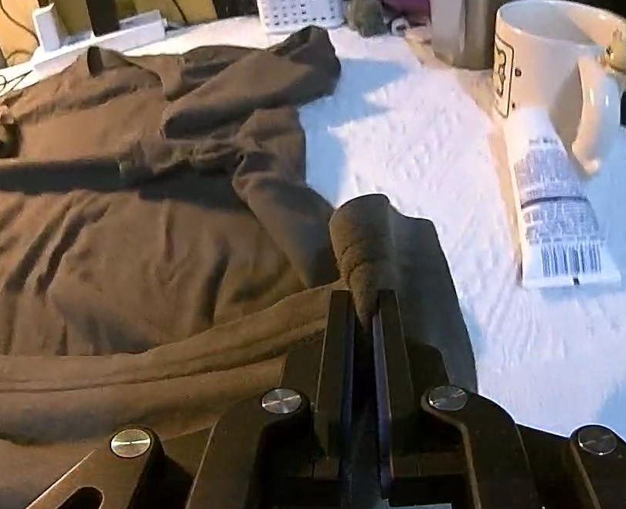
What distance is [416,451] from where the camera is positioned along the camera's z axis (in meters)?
0.07

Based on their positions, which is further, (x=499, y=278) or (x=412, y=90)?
(x=412, y=90)

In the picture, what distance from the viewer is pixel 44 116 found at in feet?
1.33

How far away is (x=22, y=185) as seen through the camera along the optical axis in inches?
12.69

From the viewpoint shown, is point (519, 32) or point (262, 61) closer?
point (519, 32)

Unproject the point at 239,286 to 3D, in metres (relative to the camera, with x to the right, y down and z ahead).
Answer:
(-0.035, 0.016, 0.228)

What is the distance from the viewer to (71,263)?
0.844ft

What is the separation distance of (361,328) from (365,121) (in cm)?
24.8

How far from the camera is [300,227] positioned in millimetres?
232

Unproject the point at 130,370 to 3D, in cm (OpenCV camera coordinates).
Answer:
(-7.6, 5.0, 18.6)

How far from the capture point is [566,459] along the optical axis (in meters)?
0.07

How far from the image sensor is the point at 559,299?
0.20m

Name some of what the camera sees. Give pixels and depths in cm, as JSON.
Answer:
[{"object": "mug", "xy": [550, 74], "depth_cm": 24.2}, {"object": "tube", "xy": [554, 213], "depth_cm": 21.5}]

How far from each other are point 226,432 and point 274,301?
14.5 centimetres

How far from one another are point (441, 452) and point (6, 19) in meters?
0.73

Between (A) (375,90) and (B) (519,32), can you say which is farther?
(A) (375,90)

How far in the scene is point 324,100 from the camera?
36.2cm

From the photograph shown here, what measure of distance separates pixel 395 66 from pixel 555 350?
0.30 m
